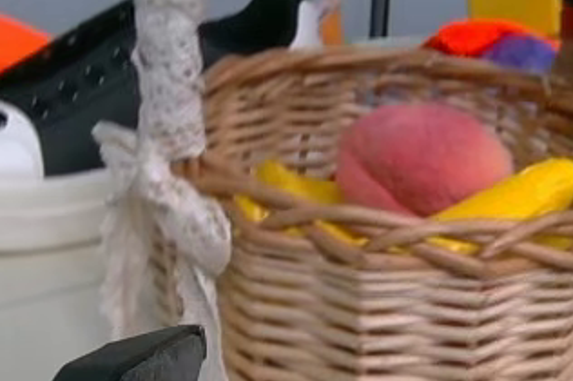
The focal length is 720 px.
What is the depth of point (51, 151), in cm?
36.2
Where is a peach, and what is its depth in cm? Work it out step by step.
Pixel: (414, 160)
Edge pixels: (338, 160), (512, 160)
Apparent size = 512 - 338 = 174 px
Actual size ≈ 6.7 cm
Distance from the camera = focal length · actual size / apparent size = 720 · 6.7 / 174 = 27.7 cm
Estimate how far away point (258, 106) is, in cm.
33.2
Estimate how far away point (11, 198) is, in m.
0.356
